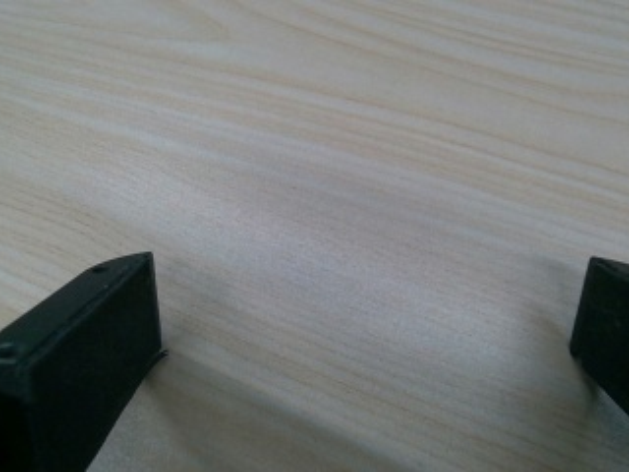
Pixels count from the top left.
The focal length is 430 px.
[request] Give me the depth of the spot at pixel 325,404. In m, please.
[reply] 0.09 m
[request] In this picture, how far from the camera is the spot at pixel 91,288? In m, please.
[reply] 0.07 m
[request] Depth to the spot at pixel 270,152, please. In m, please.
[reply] 0.12 m
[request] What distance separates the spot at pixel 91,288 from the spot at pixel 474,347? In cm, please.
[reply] 8 cm
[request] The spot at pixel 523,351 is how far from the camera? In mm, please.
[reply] 98 mm
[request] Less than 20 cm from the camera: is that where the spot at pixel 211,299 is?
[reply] yes
